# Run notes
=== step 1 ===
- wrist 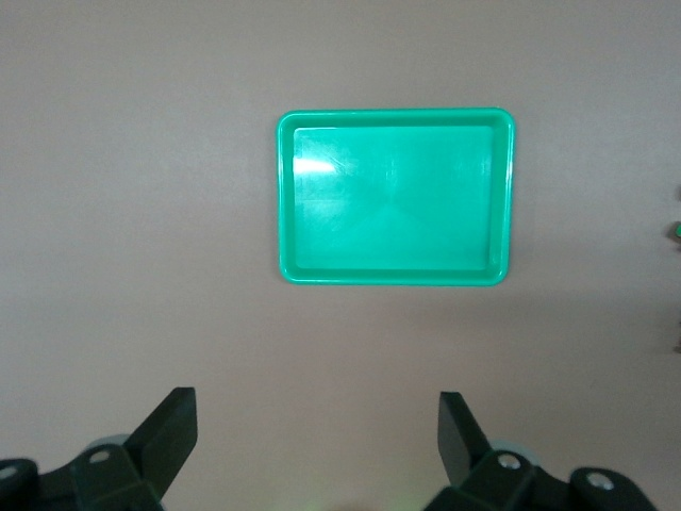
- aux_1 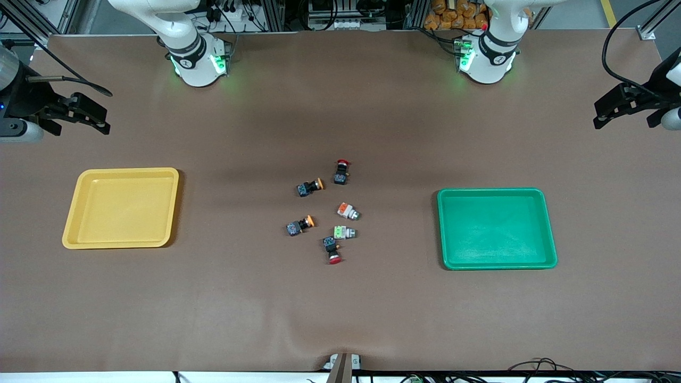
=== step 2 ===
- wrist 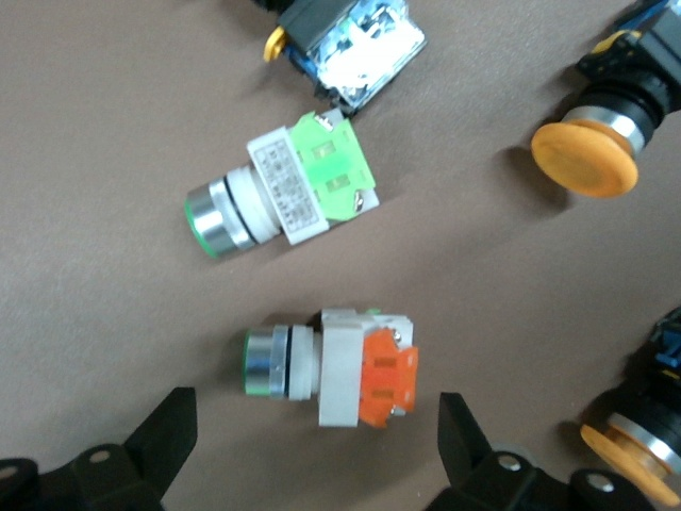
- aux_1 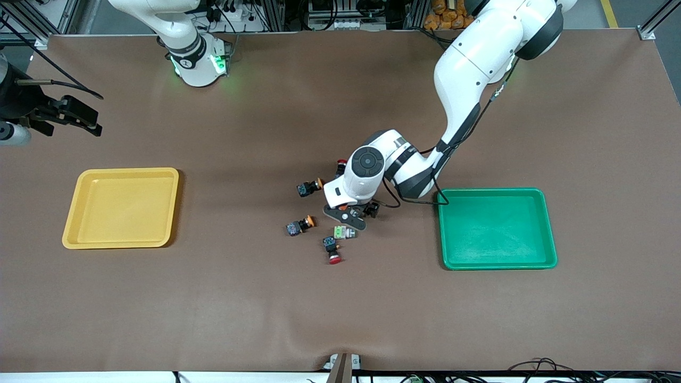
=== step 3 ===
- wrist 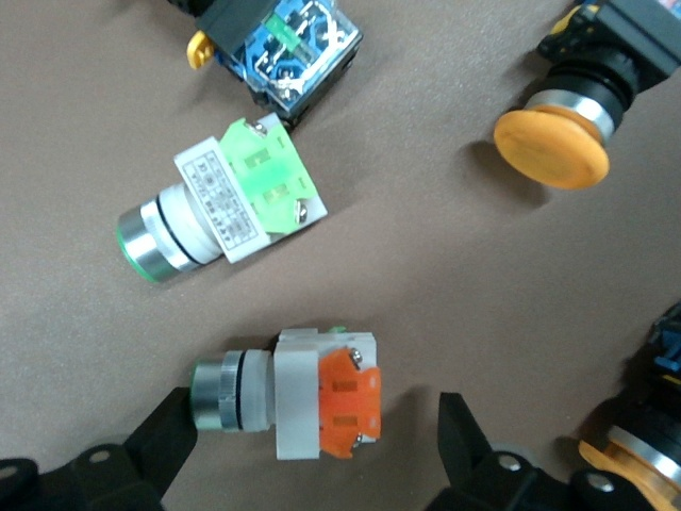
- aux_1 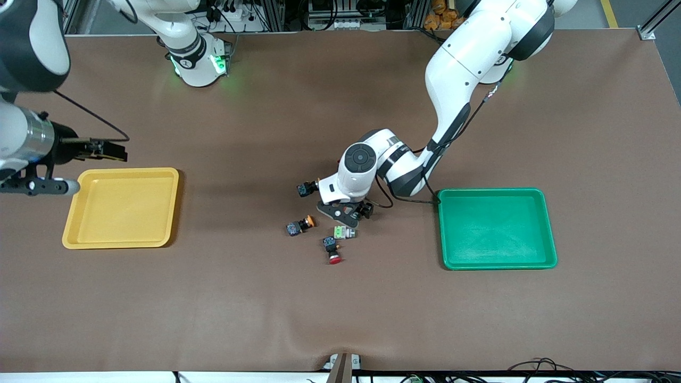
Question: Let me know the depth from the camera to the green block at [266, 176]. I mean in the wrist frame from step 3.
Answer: 12.3 cm

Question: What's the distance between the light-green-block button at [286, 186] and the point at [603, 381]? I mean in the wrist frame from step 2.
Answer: 16.4 cm

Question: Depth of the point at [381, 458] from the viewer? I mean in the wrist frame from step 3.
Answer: 16.4 cm

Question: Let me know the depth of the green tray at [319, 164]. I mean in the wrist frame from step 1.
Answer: 62.1 cm

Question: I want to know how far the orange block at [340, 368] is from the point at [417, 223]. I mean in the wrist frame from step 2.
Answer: 6.6 cm

